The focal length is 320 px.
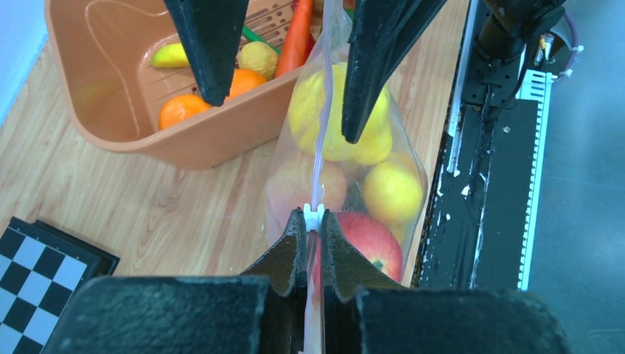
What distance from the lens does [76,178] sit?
1.624 feet

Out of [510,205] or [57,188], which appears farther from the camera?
[57,188]

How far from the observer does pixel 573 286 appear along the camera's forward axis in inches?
15.30

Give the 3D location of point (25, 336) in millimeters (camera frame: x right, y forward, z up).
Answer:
(-376, 405, -201)

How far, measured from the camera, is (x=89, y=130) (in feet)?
1.055

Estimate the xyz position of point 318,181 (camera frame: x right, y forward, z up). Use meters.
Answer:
(0.000, 0.148, -0.001)

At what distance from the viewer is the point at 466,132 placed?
45.1 cm

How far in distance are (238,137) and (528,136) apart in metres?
0.392

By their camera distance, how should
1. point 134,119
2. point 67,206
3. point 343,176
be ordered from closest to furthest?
point 343,176, point 134,119, point 67,206

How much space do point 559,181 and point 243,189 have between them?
0.434m

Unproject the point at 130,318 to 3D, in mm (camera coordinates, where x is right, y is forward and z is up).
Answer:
(-19, 31, -14)

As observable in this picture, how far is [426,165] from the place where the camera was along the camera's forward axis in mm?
444

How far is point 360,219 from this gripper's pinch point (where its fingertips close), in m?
0.077

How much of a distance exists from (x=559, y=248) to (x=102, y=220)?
635 mm

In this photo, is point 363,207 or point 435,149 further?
point 435,149

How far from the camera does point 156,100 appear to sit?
0.484m

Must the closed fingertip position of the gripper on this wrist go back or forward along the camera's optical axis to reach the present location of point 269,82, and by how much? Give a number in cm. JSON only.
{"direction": "forward", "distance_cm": 15.8}

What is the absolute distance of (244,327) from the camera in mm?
31

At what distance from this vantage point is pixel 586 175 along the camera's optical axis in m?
0.419

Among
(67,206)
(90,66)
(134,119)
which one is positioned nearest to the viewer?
(90,66)

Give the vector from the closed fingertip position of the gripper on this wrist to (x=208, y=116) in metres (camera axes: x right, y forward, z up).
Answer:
(-0.104, 0.158, 0.079)

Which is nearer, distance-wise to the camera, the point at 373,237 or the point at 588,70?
the point at 373,237

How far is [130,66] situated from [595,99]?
0.680 m

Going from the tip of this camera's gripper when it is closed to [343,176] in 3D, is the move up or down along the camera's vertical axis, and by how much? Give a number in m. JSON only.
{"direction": "up", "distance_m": 0.020}

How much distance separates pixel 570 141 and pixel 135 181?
2.065 ft

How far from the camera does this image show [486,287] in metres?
0.397

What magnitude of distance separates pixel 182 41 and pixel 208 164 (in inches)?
13.22
